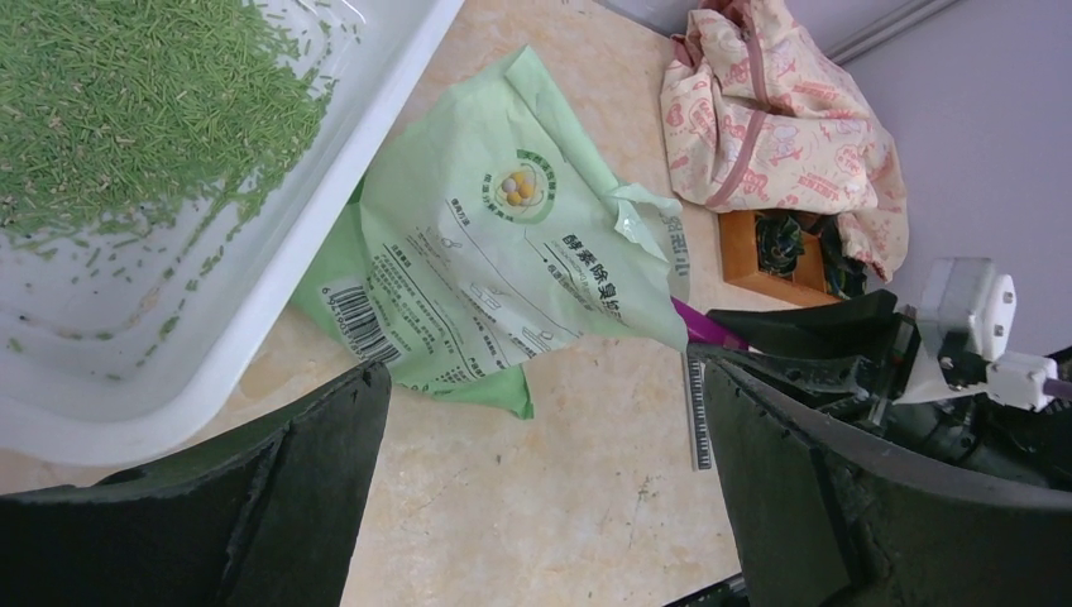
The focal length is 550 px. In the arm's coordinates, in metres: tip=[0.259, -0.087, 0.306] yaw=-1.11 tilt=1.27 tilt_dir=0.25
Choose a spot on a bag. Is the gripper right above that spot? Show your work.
Bag: pixel (506, 266)
Going straight down, the gripper lands at: (308, 446)
Error right in the image ~ 0.072 m
Error up in the image ~ 0.102 m
Image right, in the arm's axes = (cos(yaw), sin(yaw)) = (cos(-1.11), sin(-1.11)) = (0.445, -0.896)
Image up, in the arm's axes = (-sin(yaw), cos(yaw)) = (0.896, 0.445)
Move = error right * image right + error up * image up = 0.072 * (0.445, -0.896) + 0.102 * (0.896, 0.445) = (0.123, -0.019) m
Target = tip + move = (0.259, -0.087) + (0.123, -0.019) = (0.382, -0.106) m
Length of the move = sqrt(0.123**2 + (-0.019)**2) = 0.124 m
Lined up (within 0.02 m)? 0.124 >= 0.02, so no
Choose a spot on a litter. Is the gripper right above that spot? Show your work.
Litter: pixel (127, 114)
Going straight down, the gripper lands at: (308, 446)
Error right in the image ~ -0.144 m
Error up in the image ~ 0.200 m
Image right, in the arm's axes = (cos(yaw), sin(yaw)) = (cos(-1.11), sin(-1.11)) = (0.445, -0.896)
Image up, in the arm's axes = (-sin(yaw), cos(yaw)) = (0.896, 0.445)
Move = error right * image right + error up * image up = -0.144 * (0.445, -0.896) + 0.200 * (0.896, 0.445) = (0.115, 0.218) m
Target = tip + move = (0.259, -0.087) + (0.115, 0.218) = (0.374, 0.131) m
Length of the move = sqrt(0.115**2 + 0.218**2) = 0.246 m
Lined up (within 0.02 m)? 0.246 >= 0.02, so no
